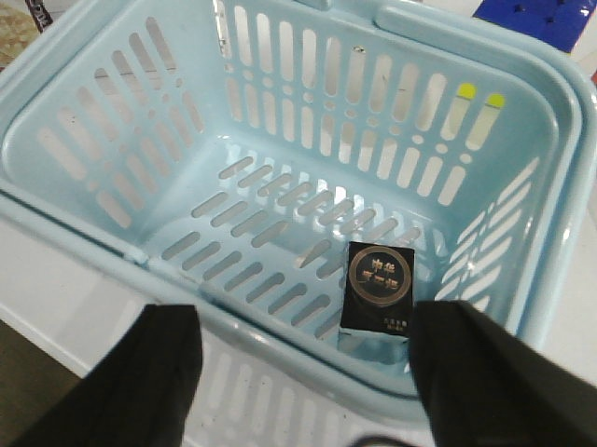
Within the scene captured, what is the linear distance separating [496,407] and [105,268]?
186 millimetres

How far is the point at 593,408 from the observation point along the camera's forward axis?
2.73 inches

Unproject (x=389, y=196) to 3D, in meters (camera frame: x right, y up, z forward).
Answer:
(0.086, 0.014, 0.423)

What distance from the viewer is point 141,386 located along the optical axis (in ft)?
0.27

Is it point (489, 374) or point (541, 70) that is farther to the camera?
point (541, 70)

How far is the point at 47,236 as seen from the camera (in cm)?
22.6

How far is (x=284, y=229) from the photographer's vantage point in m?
0.42

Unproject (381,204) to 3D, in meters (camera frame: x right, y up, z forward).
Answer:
(0.079, 0.008, 0.426)

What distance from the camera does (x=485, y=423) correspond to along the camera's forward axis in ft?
0.24

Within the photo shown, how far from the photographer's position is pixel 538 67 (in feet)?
0.86

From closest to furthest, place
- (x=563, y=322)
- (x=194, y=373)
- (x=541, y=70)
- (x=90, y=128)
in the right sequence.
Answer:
(x=194, y=373)
(x=541, y=70)
(x=90, y=128)
(x=563, y=322)

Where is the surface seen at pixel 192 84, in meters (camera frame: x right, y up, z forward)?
(-0.089, 0.111, 0.397)

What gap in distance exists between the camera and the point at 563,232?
0.702 feet

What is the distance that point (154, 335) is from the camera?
97mm

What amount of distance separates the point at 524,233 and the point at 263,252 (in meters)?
0.23

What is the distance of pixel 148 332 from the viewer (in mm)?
98

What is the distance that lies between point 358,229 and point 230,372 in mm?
164

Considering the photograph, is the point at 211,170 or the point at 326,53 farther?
the point at 211,170

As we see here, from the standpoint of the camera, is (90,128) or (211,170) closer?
(90,128)

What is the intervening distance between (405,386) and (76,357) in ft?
0.99

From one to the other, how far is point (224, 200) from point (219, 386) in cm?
16.5

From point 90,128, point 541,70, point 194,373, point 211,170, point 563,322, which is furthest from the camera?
point 211,170

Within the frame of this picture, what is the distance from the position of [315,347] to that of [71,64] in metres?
0.23
